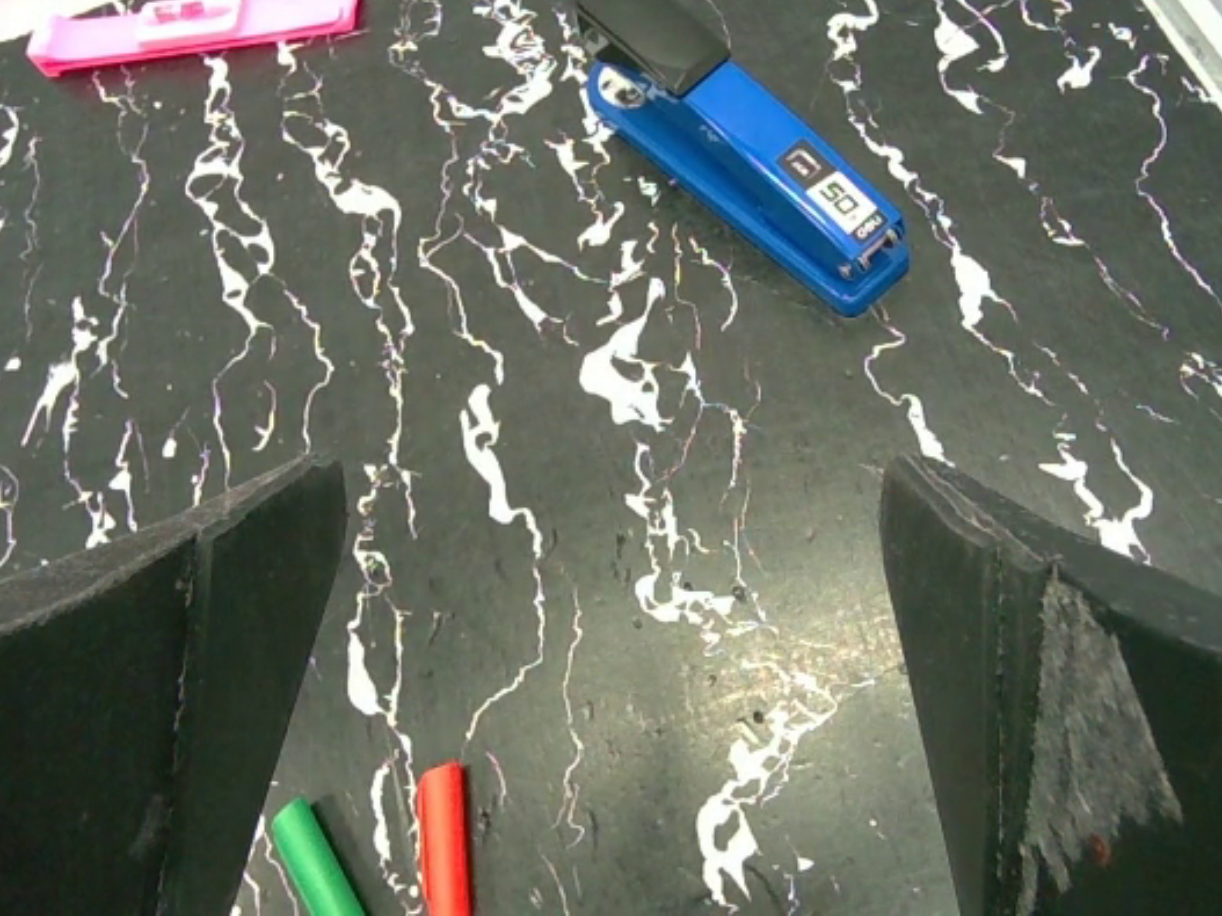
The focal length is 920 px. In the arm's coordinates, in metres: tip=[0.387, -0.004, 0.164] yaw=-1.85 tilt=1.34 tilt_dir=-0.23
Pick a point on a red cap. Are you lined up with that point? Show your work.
Red cap: at (446, 833)
Spot straight below the gripper: (719, 629)
Error right in the picture: about -0.080 m
Error up in the picture: about -0.056 m
Picture right, in the arm's axes = (cos(yaw), sin(yaw)) = (cos(-1.85), sin(-1.85)) = (-0.276, -0.961)
Picture up, in the arm's axes = (-sin(yaw), cos(yaw)) = (0.961, -0.276)
Move = error right * picture right + error up * picture up = -0.080 * (-0.276, -0.961) + (-0.056) * (0.961, -0.276) = (-0.032, 0.092) m
New position = tip + move = (0.387, -0.004) + (-0.032, 0.092) = (0.355, 0.088) m
Length of the move = sqrt((-0.032)^2 + 0.092^2) = 0.097 m
Lined up (within 0.02 m)? 0.097 >= 0.02, so no
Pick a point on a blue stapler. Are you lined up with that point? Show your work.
Blue stapler: at (752, 177)
Spot straight below the gripper: (719, 629)
Error right in the picture: about 0.021 m
Error up in the picture: about 0.140 m
Picture right, in the arm's axes = (cos(yaw), sin(yaw)) = (cos(-1.85), sin(-1.85)) = (-0.276, -0.961)
Picture up, in the arm's axes = (-sin(yaw), cos(yaw)) = (0.961, -0.276)
Move = error right * picture right + error up * picture up = 0.021 * (-0.276, -0.961) + 0.140 * (0.961, -0.276) = (0.129, -0.059) m
New position = tip + move = (0.387, -0.004) + (0.129, -0.059) = (0.516, -0.063) m
Length of the move = sqrt(0.129^2 + (-0.059)^2) = 0.142 m
Lined up (within 0.02 m)? 0.142 >= 0.02, so no
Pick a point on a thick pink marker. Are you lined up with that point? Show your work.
Thick pink marker: at (198, 28)
Spot straight below the gripper: (719, 629)
Error right in the picture: about -0.228 m
Error up in the picture: about 0.274 m
Picture right, in the arm's axes = (cos(yaw), sin(yaw)) = (cos(-1.85), sin(-1.85)) = (-0.276, -0.961)
Picture up, in the arm's axes = (-sin(yaw), cos(yaw)) = (0.961, -0.276)
Move = error right * picture right + error up * picture up = -0.228 * (-0.276, -0.961) + 0.274 * (0.961, -0.276) = (0.326, 0.143) m
New position = tip + move = (0.387, -0.004) + (0.326, 0.143) = (0.713, 0.139) m
Length of the move = sqrt(0.326^2 + 0.143^2) = 0.356 m
Lined up (within 0.02 m)? 0.356 >= 0.02, so no
